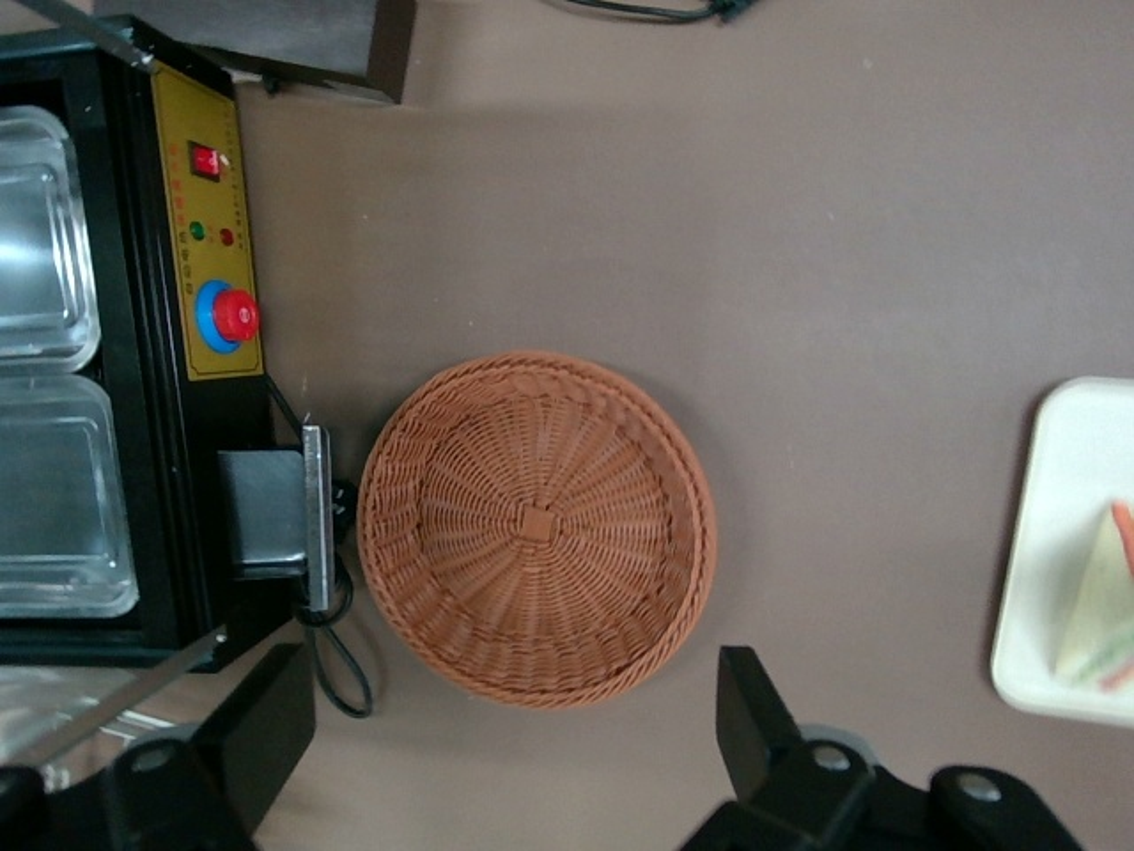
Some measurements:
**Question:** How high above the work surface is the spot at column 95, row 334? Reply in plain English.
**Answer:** It's 0.122 meters up.

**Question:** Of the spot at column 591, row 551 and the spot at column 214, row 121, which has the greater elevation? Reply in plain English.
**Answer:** The spot at column 214, row 121 is higher.

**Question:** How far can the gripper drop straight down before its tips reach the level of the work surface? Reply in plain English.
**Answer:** The tips are 0.422 meters up.

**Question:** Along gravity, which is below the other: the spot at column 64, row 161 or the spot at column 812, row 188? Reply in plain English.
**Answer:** It's the spot at column 812, row 188.

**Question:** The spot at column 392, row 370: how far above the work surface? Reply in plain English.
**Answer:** It's 0.000 meters up.

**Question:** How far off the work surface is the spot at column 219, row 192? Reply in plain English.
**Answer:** Its height is 0.054 meters.

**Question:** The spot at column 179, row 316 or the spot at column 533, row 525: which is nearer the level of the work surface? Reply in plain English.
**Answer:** It's the spot at column 533, row 525.

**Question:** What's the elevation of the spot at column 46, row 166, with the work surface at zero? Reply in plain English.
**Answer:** Its height is 0.116 meters.

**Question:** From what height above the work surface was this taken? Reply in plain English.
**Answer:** The camera is at 0.573 meters.

